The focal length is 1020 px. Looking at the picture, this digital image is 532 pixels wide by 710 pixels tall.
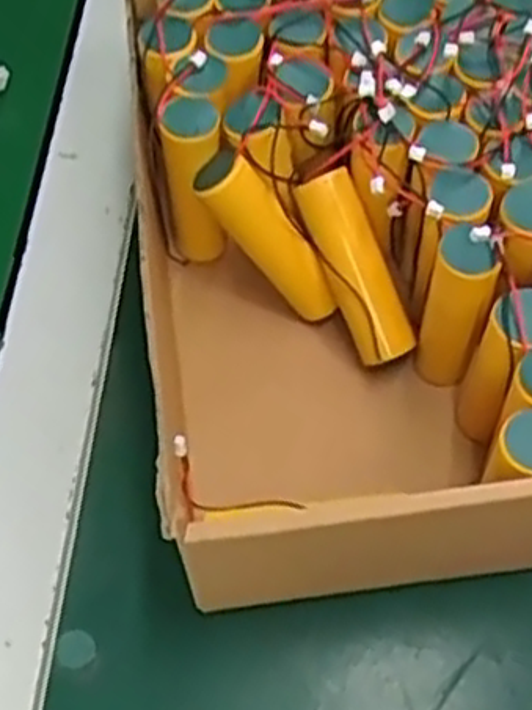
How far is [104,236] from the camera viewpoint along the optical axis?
42.2 cm

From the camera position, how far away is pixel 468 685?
33.3cm

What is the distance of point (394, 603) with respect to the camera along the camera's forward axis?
34.6cm

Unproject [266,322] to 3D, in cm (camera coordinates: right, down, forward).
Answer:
(0.0, -1.2, 40.4)

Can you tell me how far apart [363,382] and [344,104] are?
0.337 ft

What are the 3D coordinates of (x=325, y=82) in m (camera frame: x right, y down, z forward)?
(0.021, -0.096, 0.366)

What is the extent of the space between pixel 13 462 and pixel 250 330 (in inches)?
4.09

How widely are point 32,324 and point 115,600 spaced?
0.118 metres

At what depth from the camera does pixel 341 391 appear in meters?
0.392

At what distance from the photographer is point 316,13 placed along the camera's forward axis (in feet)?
1.263

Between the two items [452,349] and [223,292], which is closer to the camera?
[452,349]

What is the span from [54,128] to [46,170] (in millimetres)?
26

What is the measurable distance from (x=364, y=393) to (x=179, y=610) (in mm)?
110

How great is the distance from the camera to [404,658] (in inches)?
13.30

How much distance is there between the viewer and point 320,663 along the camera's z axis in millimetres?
337

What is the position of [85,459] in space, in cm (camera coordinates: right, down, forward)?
(-6.7, 3.9, 37.6)

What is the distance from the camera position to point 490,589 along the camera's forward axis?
34.6cm

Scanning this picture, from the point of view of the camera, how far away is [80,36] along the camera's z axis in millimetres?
476

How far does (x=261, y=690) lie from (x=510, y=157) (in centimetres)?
19.8
